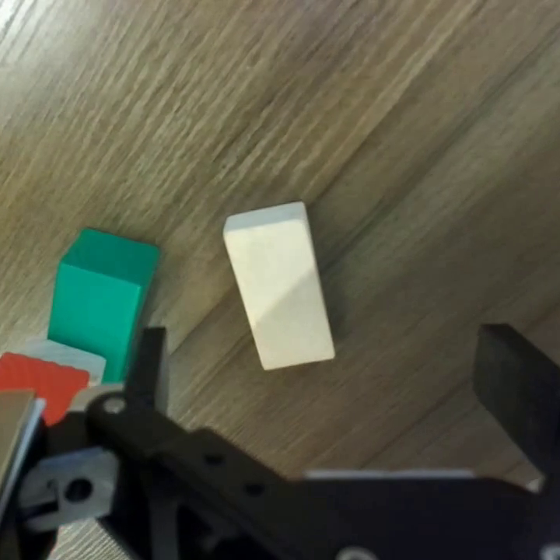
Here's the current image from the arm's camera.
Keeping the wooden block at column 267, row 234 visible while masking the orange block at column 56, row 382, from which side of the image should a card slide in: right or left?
left
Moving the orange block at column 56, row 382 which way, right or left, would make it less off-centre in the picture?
right
